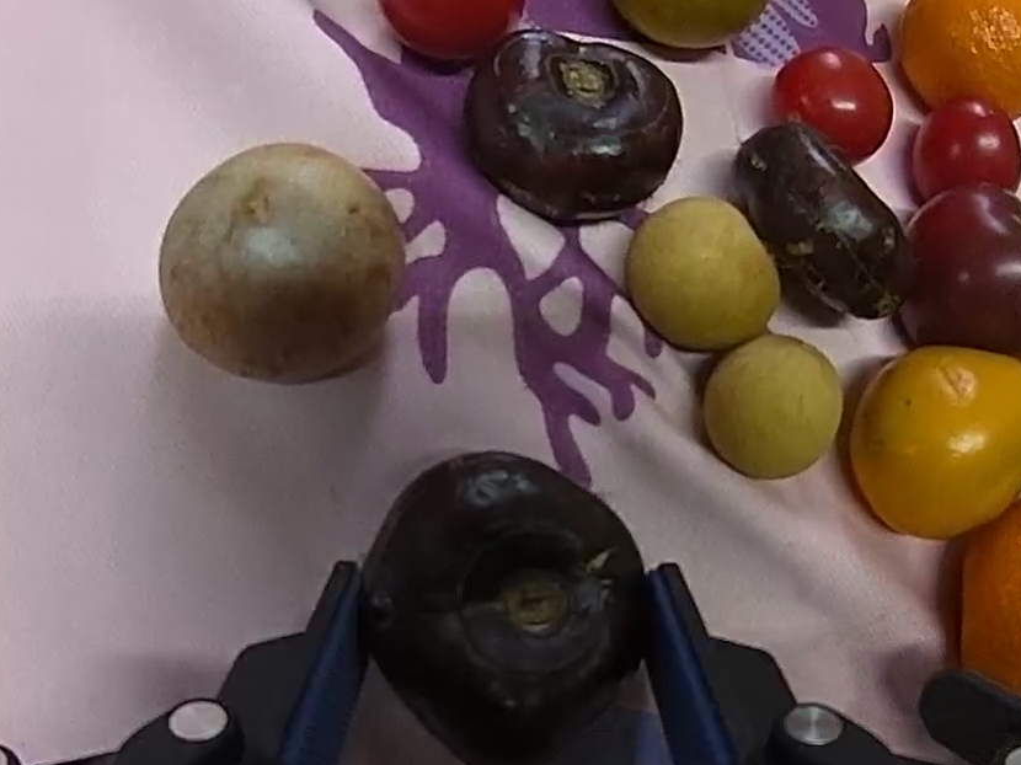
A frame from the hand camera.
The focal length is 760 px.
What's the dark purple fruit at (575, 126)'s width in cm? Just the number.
4.1
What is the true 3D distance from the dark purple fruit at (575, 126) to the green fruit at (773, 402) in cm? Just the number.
6.0
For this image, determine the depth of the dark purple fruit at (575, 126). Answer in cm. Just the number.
13.0
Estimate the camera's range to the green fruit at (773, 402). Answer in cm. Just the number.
12.3
